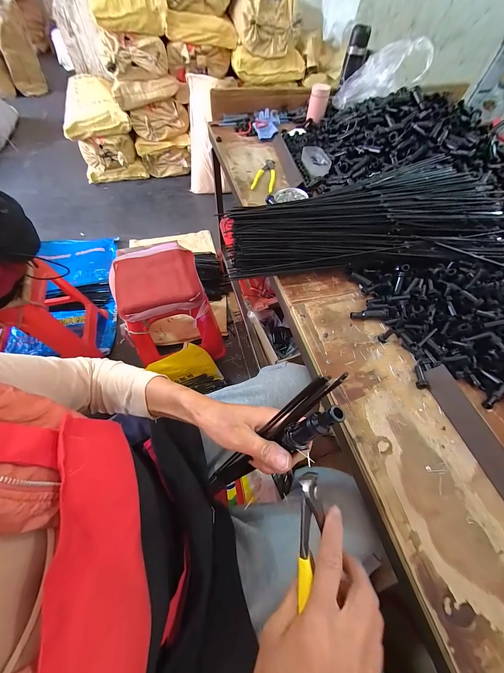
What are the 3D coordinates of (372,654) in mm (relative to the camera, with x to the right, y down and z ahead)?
(87, 230, 172)

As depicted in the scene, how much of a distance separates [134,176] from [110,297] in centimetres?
122.1

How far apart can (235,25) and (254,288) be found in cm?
149.0

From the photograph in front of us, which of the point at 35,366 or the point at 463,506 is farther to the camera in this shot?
the point at 463,506

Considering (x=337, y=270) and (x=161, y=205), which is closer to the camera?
(x=337, y=270)

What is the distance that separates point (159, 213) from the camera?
183.0 cm

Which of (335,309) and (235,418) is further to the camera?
(335,309)

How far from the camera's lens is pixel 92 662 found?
0.149 metres

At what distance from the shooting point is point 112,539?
19.8 centimetres

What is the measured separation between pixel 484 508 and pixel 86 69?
9.966 ft

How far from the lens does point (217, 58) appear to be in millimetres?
1517

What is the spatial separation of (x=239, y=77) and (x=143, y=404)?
7.078 feet

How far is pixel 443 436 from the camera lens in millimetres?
360

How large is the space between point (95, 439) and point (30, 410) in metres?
0.058

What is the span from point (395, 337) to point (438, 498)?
250mm

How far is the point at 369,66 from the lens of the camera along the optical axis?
29.33 inches

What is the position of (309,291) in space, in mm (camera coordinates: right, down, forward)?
(120, -94, 497)

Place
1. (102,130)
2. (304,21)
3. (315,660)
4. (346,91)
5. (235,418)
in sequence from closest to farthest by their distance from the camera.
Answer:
(315,660) < (235,418) < (346,91) < (304,21) < (102,130)

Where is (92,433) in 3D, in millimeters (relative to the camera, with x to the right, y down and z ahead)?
(-152, 92, 226)

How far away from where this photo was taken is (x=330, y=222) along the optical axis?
18.76 inches

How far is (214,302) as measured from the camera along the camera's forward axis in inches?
53.98

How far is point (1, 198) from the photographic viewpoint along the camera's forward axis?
2.329ft

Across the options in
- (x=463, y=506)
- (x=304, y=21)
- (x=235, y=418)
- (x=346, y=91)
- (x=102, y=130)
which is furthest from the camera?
(x=102, y=130)
